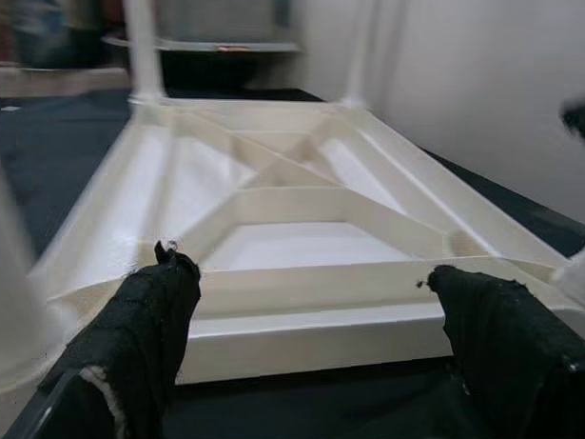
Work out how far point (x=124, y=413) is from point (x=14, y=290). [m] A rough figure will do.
0.10 metres
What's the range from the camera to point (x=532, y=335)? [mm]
68 millimetres
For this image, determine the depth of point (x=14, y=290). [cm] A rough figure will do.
14 centimetres
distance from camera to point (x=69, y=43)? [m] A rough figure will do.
0.90 metres
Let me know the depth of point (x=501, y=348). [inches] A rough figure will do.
3 inches
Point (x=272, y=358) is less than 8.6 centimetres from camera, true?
no
